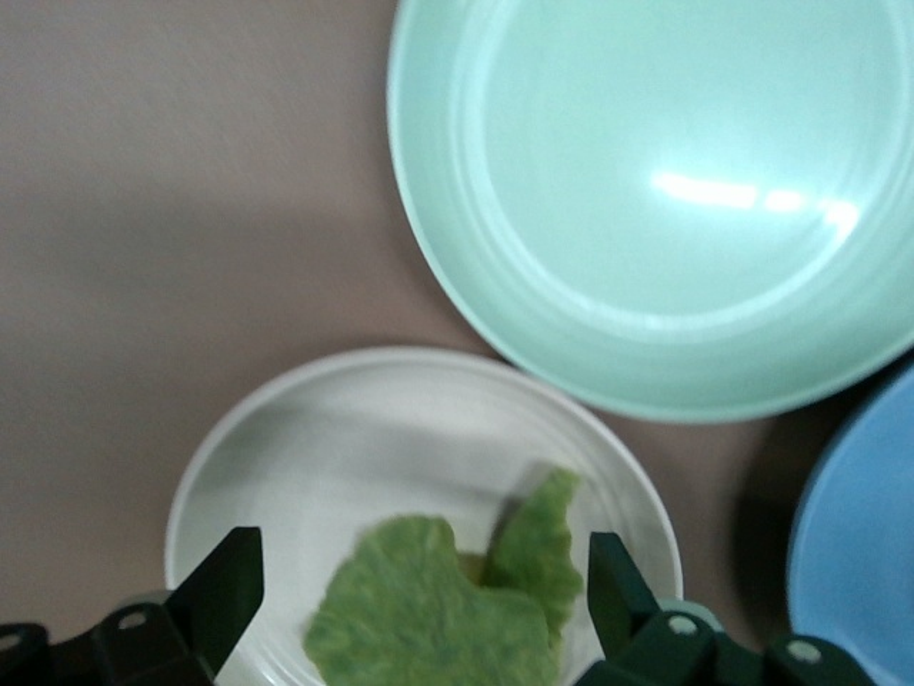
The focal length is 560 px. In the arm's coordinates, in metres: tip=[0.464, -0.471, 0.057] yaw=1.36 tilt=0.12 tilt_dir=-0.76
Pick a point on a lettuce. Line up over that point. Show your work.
Lettuce: at (430, 608)
Where the gripper would land: (443, 481)
Error right in the picture ≈ -0.007 m
Error up in the picture ≈ -0.054 m
Picture right, in the arm's axes = (cos(yaw), sin(yaw)) = (cos(1.36), sin(1.36)) = (0.209, 0.978)
Picture up, in the arm's axes = (-sin(yaw), cos(yaw)) = (-0.978, 0.209)
Move = error right × picture right + error up × picture up = -0.007 × (0.209, 0.978) + (-0.054) × (-0.978, 0.209) = (0.051, -0.018) m
New position = tip + move = (0.464, -0.471) + (0.051, -0.018) = (0.515, -0.489) m
Distance to move = √(0.051² + (-0.018)²) = 0.054 m
Lined up already (within 0.02 m)? 0.054 ≥ 0.02, so no
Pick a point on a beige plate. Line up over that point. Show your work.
Beige plate: at (330, 430)
Where the gripper would land: (443, 481)
Error right in the picture ≈ -0.043 m
Error up in the picture ≈ 0.021 m
Picture right, in the arm's axes = (cos(yaw), sin(yaw)) = (cos(1.36), sin(1.36)) = (0.209, 0.978)
Picture up, in the arm's axes = (-sin(yaw), cos(yaw)) = (-0.978, 0.209)
Move = error right × picture right + error up × picture up = -0.043 × (0.209, 0.978) + 0.021 × (-0.978, 0.209) = (-0.030, -0.038) m
New position = tip + move = (0.464, -0.471) + (-0.030, -0.038) = (0.434, -0.509) m
Distance to move = √((-0.030)² + (-0.038)²) = 0.048 m
Lined up already (within 0.02 m)? 0.048 ≥ 0.02, so no
